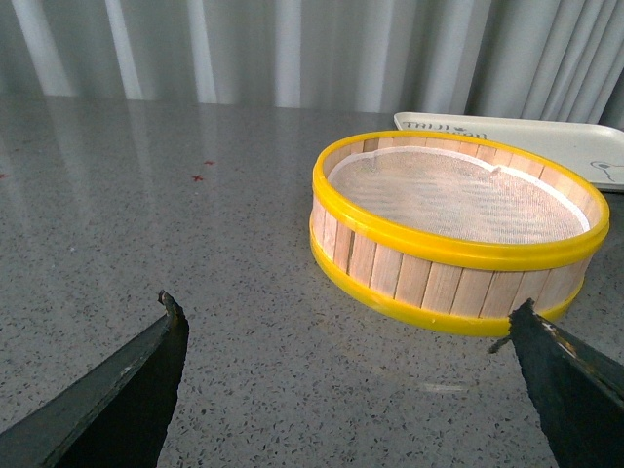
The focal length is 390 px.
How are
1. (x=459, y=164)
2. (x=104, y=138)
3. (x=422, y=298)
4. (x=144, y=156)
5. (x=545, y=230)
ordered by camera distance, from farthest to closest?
1. (x=104, y=138)
2. (x=144, y=156)
3. (x=459, y=164)
4. (x=545, y=230)
5. (x=422, y=298)

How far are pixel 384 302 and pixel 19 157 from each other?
1.586 feet

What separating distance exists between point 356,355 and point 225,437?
3.42 inches

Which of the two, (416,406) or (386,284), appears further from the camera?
(386,284)

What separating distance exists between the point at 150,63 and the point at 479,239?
663mm

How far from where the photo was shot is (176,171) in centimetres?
45.8

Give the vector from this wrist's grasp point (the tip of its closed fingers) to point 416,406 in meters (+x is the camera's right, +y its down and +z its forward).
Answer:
(0.047, 0.067, 0.104)

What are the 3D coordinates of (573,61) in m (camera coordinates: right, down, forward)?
(0.451, -0.305, 0.662)

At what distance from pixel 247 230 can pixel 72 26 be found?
61.7cm

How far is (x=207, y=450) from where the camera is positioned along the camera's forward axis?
0.591ft

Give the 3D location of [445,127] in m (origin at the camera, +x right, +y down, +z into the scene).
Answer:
(0.235, -0.197, 0.680)

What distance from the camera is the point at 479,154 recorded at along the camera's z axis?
1.289 feet

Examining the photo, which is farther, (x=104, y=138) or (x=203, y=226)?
(x=104, y=138)

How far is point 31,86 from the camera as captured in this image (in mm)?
749

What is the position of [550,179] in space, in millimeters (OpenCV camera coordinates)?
(214, -54, 345)

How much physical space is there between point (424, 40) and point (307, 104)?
23.5cm

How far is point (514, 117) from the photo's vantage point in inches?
28.78

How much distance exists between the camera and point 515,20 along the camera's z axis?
64.6 centimetres

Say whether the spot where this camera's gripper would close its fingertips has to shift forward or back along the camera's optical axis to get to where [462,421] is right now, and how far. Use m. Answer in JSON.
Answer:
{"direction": "forward", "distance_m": 0.097}

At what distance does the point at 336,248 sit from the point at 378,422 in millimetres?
120

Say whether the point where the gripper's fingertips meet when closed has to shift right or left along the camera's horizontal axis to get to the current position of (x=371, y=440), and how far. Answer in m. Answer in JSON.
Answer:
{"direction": "right", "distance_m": 0.021}

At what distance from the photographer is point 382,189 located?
36.7cm

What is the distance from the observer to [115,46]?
682 millimetres

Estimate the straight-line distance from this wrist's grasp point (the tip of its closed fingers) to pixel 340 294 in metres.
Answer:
0.179

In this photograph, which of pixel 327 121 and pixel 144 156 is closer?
pixel 144 156

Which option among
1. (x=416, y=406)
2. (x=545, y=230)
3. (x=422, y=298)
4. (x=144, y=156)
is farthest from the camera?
(x=144, y=156)

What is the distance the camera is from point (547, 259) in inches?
8.86
